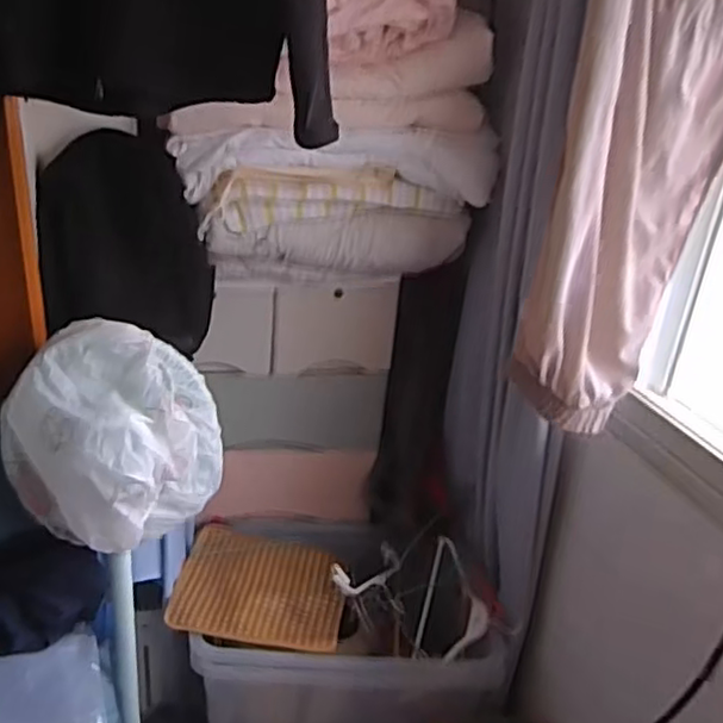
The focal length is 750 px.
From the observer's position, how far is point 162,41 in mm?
1142

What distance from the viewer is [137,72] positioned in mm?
1136

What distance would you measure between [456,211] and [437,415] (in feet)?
1.680

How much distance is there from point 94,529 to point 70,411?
0.730 ft

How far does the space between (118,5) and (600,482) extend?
1179 millimetres

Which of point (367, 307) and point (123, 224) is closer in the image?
point (123, 224)

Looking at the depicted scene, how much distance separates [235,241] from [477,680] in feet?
3.602

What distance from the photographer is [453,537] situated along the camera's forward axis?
75.81 inches

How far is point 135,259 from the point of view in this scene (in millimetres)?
1567

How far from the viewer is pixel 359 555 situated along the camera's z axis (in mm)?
2002

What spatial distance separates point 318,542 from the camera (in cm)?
206.0

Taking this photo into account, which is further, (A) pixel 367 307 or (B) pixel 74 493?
(A) pixel 367 307

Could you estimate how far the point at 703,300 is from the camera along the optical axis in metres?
1.378

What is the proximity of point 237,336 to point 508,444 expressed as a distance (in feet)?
2.171

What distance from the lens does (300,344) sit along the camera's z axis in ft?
6.208

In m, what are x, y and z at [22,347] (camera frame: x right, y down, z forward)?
(-0.679, -0.031, 1.429)

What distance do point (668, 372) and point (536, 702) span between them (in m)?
0.759

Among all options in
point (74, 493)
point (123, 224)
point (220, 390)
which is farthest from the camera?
point (220, 390)

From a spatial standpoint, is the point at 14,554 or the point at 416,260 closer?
the point at 14,554

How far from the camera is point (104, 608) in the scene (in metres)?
1.532

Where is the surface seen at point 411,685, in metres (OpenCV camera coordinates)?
(0.110, 0.731, 1.676)

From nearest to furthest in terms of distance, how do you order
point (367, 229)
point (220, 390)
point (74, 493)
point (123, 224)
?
point (74, 493) < point (123, 224) < point (367, 229) < point (220, 390)

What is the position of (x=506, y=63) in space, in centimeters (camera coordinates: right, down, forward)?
(28.3, -61.0, 174.3)
